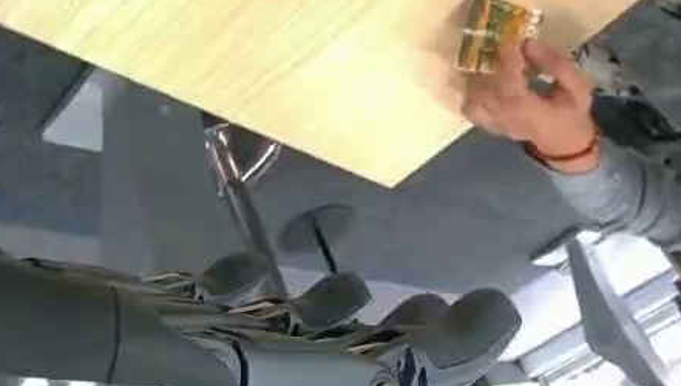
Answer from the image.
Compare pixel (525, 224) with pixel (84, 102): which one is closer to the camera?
Pixel (84, 102).

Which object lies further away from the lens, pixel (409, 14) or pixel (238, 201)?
Pixel (238, 201).

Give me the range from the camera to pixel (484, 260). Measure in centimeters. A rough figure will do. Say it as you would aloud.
Three hundred fifty-eight centimetres.

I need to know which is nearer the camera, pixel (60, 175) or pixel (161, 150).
Pixel (161, 150).

